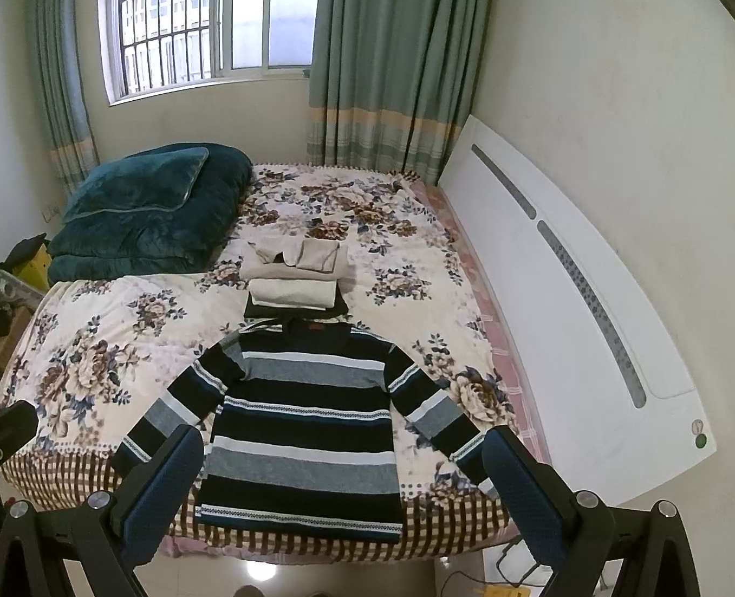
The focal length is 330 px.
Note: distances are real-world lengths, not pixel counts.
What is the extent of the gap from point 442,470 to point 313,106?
67.49 inches

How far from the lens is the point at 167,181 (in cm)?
107.8

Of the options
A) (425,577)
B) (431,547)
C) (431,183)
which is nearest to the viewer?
(431,547)

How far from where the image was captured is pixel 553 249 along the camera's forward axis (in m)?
0.927

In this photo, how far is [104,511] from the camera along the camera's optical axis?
0.174 ft

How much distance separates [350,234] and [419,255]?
0.270 meters

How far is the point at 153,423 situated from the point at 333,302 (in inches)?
23.20

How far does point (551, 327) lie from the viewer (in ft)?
2.924

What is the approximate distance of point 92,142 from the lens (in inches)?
56.87

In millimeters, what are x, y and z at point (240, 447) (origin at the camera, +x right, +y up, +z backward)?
(-283, -332, -661)

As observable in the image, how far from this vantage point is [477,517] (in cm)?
62.9

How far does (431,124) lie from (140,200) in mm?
1483

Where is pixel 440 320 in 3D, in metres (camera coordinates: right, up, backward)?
(0.230, -0.068, -1.039)

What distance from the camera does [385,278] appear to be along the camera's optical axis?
3.698 ft

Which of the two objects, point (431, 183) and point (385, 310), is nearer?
point (385, 310)

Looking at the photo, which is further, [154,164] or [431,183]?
[431,183]

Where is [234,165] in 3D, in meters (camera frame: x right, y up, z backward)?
(-0.564, 0.594, -1.301)

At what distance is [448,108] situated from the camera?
1.566m

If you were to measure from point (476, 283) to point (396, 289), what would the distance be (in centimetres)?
33.1

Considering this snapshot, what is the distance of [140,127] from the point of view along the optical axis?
1.525 metres

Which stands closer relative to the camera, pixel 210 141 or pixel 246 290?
pixel 246 290

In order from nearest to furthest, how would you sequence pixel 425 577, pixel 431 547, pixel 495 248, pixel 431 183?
pixel 431 547 < pixel 425 577 < pixel 495 248 < pixel 431 183

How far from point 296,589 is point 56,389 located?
99.5 centimetres
